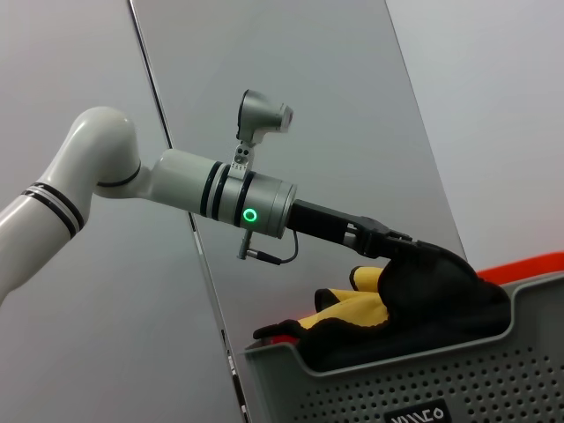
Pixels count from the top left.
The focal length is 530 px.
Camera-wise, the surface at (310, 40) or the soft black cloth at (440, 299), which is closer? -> soft black cloth at (440, 299)
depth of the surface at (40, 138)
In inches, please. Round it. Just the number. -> 28
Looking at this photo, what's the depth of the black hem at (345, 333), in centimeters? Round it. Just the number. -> 55
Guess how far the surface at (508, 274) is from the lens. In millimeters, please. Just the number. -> 664
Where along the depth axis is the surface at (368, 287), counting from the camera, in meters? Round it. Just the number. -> 0.67
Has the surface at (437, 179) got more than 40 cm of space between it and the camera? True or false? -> True
